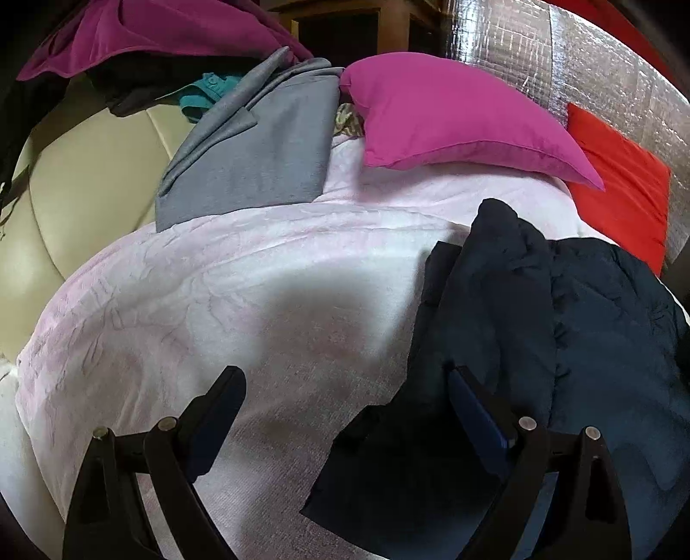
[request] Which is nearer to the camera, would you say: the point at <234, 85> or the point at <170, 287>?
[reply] point at <170, 287>
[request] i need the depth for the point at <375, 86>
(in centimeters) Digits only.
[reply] 32.4
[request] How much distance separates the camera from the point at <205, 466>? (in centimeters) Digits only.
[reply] 6.8
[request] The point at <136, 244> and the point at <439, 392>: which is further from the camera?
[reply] point at <136, 244>
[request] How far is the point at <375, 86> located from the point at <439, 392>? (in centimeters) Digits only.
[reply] 43.5
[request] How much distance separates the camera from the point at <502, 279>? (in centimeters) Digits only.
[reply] 15.9
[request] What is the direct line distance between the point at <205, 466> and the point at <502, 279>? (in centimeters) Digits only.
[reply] 19.2
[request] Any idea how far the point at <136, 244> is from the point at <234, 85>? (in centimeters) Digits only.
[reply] 31.1
